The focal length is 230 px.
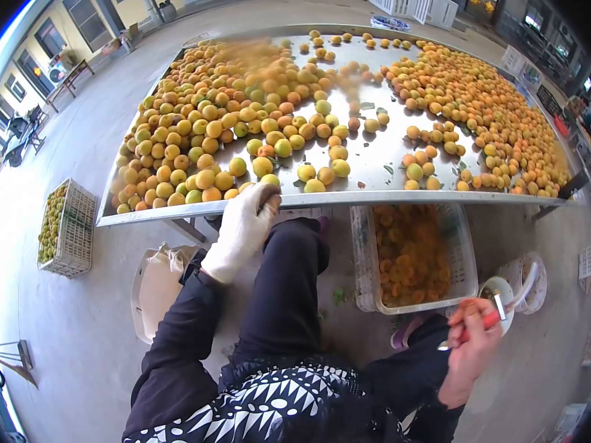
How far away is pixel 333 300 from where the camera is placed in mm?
788

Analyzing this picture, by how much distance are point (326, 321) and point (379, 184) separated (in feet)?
1.699

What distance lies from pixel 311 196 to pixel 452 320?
0.331 metres

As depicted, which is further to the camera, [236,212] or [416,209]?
[416,209]

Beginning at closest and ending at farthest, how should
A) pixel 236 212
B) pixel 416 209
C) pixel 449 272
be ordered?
pixel 236 212
pixel 449 272
pixel 416 209

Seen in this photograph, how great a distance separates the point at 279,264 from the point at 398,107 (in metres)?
0.642

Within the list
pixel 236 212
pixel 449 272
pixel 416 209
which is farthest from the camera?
pixel 416 209

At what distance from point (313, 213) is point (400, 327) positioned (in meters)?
0.565

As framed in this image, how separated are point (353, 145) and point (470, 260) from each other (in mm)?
501

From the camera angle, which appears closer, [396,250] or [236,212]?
[236,212]

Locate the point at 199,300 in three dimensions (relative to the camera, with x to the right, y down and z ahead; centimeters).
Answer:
(-13.3, 10.8, 28.2)

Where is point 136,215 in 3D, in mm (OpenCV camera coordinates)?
(-399, -21, 470)

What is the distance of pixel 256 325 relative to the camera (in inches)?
16.20

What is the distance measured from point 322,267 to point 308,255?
0.081 meters

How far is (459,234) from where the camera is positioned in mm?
609

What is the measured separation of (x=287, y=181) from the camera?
0.528 metres

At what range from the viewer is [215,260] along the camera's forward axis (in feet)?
0.968

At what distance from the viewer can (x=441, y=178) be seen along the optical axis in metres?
0.513

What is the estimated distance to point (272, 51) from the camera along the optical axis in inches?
28.98

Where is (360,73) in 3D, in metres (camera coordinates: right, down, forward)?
(0.241, -0.550, 0.686)

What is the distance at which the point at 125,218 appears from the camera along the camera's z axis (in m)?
0.468

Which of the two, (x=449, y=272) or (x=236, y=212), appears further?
(x=449, y=272)

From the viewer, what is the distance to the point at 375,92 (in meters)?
0.657
